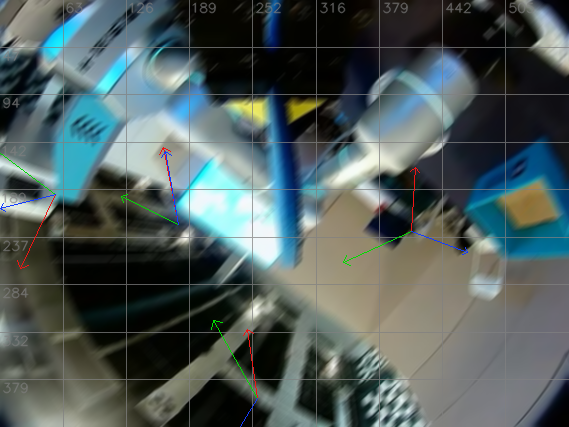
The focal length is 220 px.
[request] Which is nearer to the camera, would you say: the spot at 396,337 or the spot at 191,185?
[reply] the spot at 191,185
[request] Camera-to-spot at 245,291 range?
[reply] 8.02 m
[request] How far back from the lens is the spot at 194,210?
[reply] 1.65 m
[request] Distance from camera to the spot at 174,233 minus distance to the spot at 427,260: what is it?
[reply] 5.85 m
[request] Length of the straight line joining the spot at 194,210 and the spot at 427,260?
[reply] 2.60 m
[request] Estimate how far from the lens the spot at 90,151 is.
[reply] 1.43 m
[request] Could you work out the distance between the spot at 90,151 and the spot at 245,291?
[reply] 7.53 m
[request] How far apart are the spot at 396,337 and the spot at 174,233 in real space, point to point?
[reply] 8.40 m
